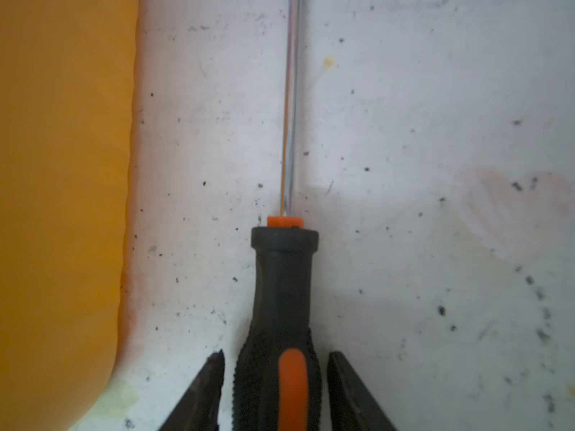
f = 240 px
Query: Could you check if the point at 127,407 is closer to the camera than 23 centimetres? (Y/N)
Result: Y.
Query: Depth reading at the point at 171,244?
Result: 11.0 centimetres.
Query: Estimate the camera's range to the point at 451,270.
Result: 9.4 centimetres.
